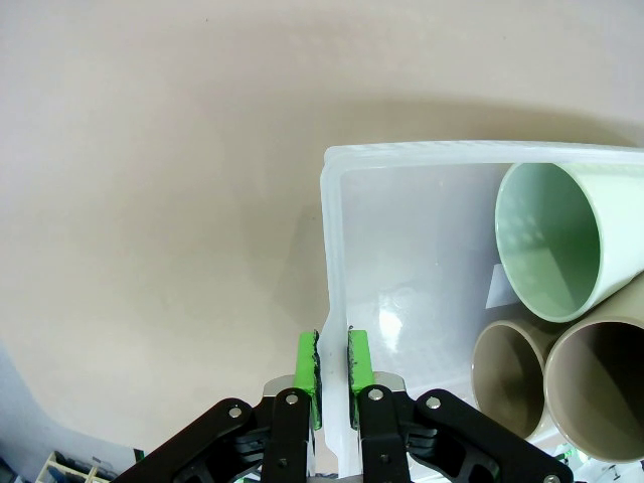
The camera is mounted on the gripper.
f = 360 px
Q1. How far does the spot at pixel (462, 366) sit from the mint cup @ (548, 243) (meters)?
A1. 0.106 meters

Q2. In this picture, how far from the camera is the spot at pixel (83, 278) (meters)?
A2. 0.243 meters

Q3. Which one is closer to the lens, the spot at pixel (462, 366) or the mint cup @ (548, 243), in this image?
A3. the mint cup @ (548, 243)

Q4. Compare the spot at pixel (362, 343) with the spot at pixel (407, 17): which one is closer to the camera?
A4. the spot at pixel (362, 343)

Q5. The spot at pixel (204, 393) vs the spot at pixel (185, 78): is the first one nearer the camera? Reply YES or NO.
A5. NO

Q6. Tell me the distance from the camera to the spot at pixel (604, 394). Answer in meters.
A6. 0.163 meters

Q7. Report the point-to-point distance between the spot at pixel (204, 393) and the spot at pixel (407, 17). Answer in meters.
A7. 0.334 meters

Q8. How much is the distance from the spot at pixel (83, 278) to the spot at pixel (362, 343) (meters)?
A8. 0.226 meters

